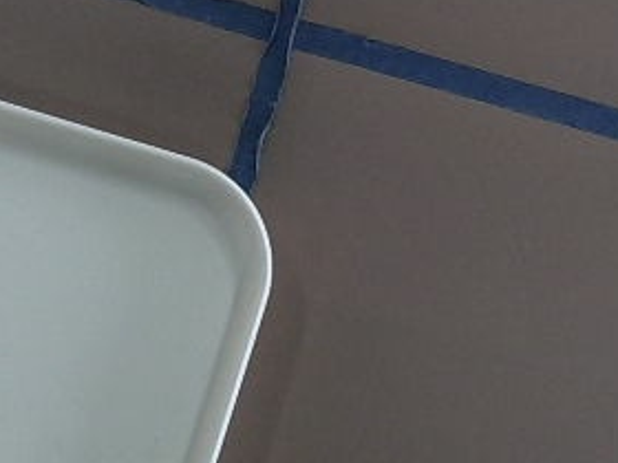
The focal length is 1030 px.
(1) Please report the distance between the lens and point (544, 54).
A: 13in
B: 8in
Solution: A
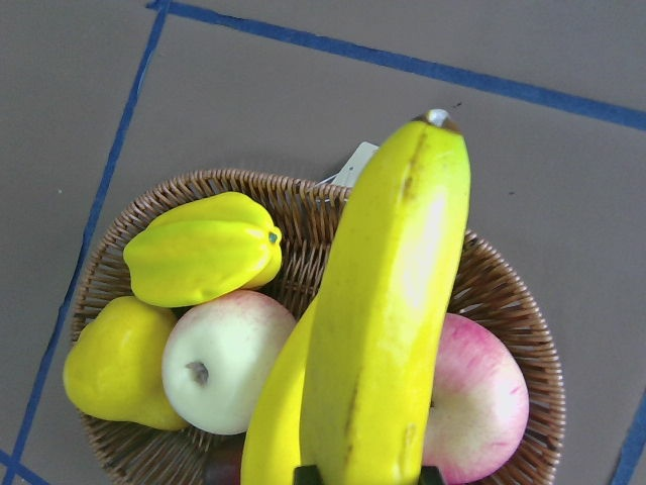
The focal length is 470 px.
(2) Please report the distance between the lens and point (514, 333).
A: 5in
B: 10in
Solution: B
